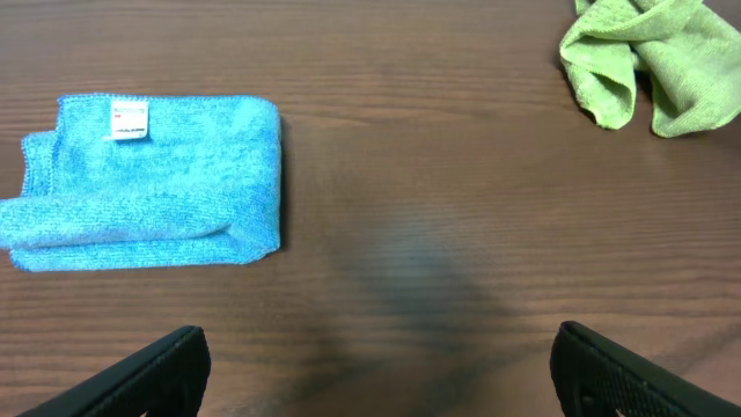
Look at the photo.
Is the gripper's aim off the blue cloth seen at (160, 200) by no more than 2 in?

no

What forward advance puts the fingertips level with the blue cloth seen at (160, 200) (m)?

0.121 m

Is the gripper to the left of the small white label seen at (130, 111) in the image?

no

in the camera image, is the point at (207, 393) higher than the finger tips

no

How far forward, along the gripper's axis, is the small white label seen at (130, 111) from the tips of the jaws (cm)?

17.9 cm

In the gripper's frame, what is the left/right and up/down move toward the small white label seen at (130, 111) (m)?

left: 0.161 m and up: 0.021 m

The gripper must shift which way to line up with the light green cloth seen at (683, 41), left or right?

right

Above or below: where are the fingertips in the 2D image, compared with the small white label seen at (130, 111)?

below

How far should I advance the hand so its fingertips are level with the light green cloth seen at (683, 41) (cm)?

26.8 cm

